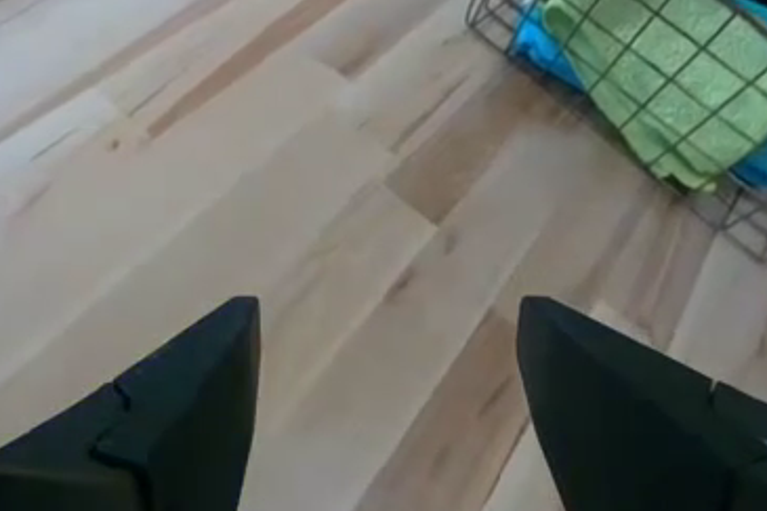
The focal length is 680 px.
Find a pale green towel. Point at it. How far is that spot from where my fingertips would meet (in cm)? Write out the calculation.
Where the fingertips would meet: pixel (400, 331), depth ≈ 11.0 cm
Pale green towel: pixel (595, 17), depth ≈ 40.5 cm
Ahead = object depth - fingertip depth = 40.5 - 11.0 = 29.5 cm
Right of the fingertips ≈ 14.4 cm
Down from the fingertips ≈ -13.5 cm
Total distance = √(ahead² + right² + down²) = √(29.5² + 14.4² + (-13.5)²) = 35.5 cm
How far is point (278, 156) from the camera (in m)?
0.343
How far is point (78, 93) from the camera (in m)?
0.329
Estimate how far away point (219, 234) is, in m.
0.311
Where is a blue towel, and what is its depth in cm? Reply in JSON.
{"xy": [534, 41], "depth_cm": 43.0}
